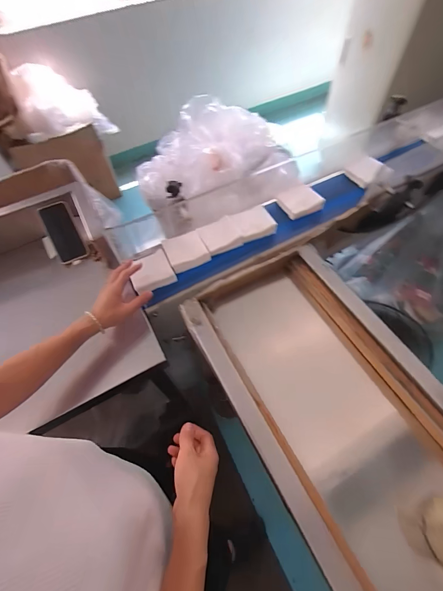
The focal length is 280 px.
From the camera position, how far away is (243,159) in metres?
1.09

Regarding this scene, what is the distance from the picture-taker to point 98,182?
191.7 cm

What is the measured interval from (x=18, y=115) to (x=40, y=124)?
0.326 ft

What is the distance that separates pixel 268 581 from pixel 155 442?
824mm

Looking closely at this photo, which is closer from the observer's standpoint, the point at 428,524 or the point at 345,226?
the point at 428,524

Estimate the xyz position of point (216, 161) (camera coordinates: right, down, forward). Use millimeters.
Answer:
(-18, -499, 1042)

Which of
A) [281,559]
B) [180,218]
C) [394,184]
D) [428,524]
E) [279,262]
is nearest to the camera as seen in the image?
[428,524]

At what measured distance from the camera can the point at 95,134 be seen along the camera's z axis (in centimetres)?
175.7

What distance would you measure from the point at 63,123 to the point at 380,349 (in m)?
2.12

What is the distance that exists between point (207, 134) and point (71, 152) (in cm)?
109.5

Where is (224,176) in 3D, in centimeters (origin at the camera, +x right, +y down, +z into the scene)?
(1.0, -46.0, 107.7)

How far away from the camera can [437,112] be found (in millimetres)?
887

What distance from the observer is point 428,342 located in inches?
40.51

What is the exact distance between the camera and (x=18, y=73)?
4.905ft

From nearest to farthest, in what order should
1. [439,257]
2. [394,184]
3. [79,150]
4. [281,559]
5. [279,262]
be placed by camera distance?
[279,262]
[394,184]
[281,559]
[439,257]
[79,150]

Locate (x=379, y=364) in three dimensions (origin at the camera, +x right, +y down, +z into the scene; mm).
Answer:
(287, 125, 505)

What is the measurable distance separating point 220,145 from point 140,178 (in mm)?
344

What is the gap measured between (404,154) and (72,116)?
1862mm

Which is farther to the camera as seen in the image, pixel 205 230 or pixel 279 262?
pixel 205 230

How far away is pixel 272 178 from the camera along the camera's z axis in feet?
3.51

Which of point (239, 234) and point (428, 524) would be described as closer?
point (428, 524)

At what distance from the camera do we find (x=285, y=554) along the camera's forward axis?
1.07 m

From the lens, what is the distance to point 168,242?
0.73 meters
